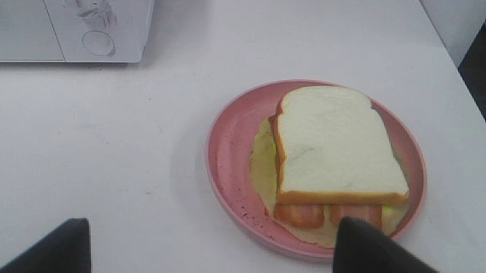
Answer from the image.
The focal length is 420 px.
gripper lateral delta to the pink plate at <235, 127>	3.1 cm right.
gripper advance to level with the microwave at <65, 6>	38.4 cm.
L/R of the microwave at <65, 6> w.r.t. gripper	Left.
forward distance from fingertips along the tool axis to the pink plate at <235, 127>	33.4 cm.
